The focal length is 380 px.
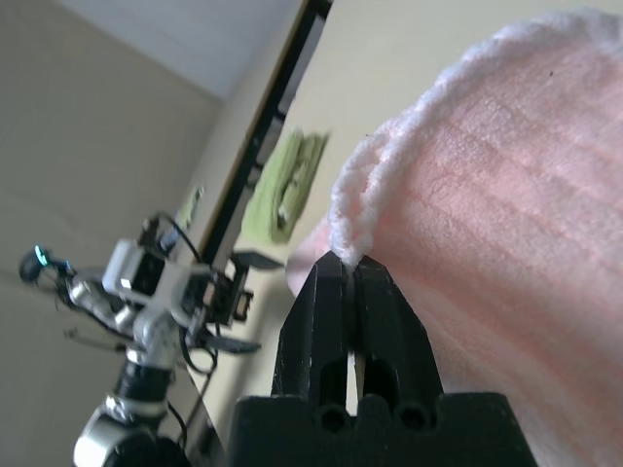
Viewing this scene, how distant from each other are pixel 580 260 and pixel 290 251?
411 mm

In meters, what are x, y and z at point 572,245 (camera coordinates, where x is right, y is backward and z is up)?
(0.095, -0.137, -0.004)

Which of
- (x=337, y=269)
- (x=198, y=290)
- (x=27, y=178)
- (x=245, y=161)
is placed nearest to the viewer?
(x=337, y=269)

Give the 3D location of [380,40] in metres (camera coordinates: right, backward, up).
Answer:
(0.106, -0.559, 0.285)

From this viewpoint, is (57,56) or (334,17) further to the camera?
(57,56)

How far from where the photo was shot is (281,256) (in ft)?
1.794

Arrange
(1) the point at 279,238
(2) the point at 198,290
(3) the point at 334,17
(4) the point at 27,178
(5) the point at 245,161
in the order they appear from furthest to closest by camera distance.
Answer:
(4) the point at 27,178, (5) the point at 245,161, (3) the point at 334,17, (1) the point at 279,238, (2) the point at 198,290

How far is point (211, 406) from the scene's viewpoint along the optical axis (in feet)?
1.771

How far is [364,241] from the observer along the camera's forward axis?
12.5 cm

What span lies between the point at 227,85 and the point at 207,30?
352mm

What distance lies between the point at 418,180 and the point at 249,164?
1074 millimetres

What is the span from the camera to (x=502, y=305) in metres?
0.139

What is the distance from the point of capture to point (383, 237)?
0.150m

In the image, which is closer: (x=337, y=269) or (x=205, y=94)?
(x=337, y=269)

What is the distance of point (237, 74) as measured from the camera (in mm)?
1951

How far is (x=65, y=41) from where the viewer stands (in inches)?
70.36

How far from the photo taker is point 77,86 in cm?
182.6

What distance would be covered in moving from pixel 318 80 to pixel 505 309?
27.51 inches

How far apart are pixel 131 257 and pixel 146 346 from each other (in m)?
0.123

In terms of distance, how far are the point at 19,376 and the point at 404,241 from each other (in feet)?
7.571

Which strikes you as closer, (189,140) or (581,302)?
(581,302)

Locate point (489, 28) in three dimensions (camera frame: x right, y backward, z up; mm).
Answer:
(162, -340, 184)

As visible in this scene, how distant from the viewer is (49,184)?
5.944ft
